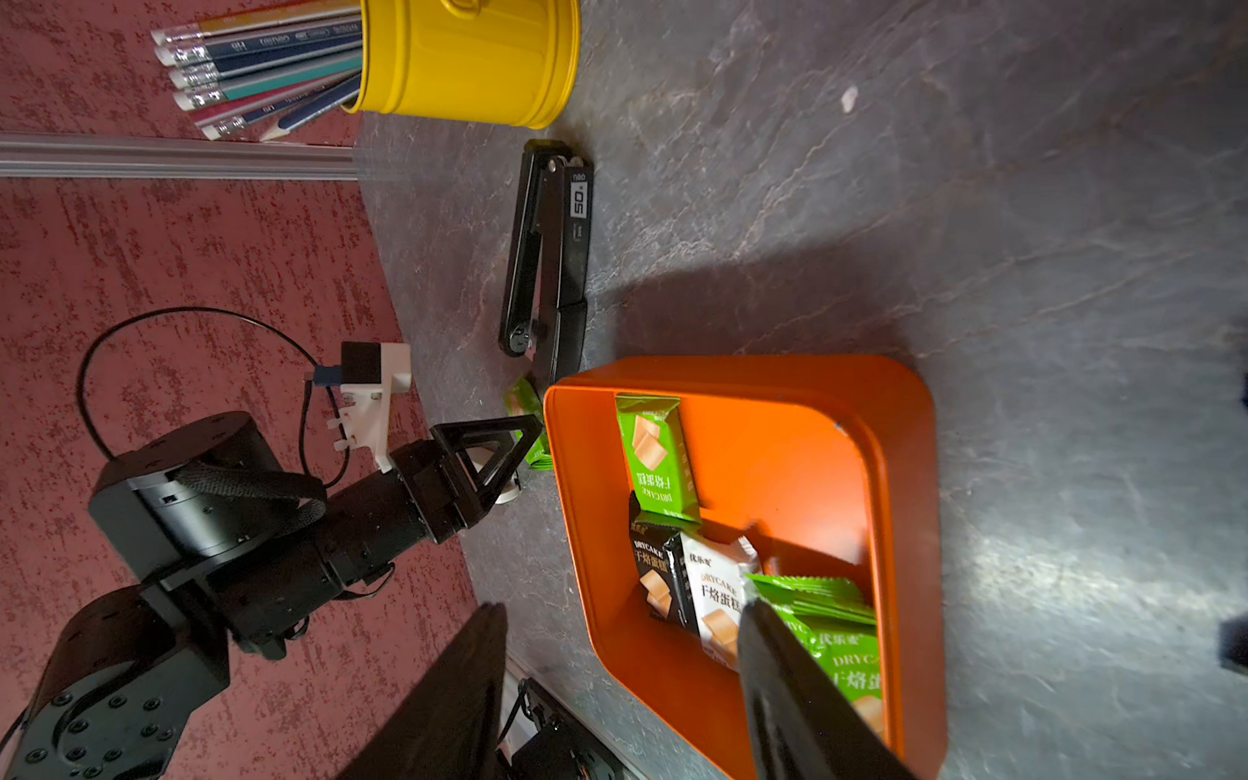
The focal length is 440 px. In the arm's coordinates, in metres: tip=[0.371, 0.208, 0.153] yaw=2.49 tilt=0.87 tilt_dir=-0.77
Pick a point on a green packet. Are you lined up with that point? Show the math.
Green packet: at (647, 415)
Where the gripper would land, going straight down: (881, 430)
Gap right in the image ≈ -0.115 m
Gap up in the image ≈ -0.030 m, after correcting for the viewing angle (in raw pixels, the point is above the landing spot)
Image right, in the arm's axes = (cos(yaw), sin(yaw)) = (cos(2.49), sin(2.49)) = (-0.795, 0.606)
Image up, in the arm's axes = (-sin(yaw), cos(yaw)) = (-0.606, -0.795)
Move = gap right · image right + gap up · image up = -0.115 · (-0.795, 0.606) + (-0.030) · (-0.606, -0.795) = (0.110, -0.046) m
Target = tip + move = (0.371, 0.208) + (0.110, -0.046) = (0.481, 0.162) m
Length of the move = √(0.110² + (-0.046)²) = 0.119 m
Lined up (within 0.02 m)? 0.119 ≥ 0.02, so no
